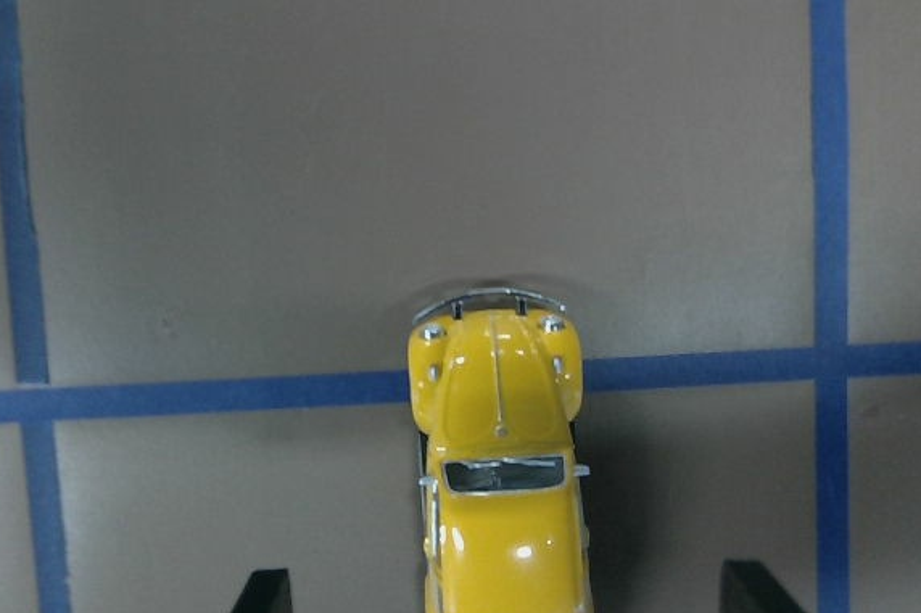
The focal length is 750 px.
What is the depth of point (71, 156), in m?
0.217
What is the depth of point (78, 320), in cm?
22.1
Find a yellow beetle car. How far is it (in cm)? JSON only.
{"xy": [503, 531], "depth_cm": 18.8}
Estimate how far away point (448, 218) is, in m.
0.219
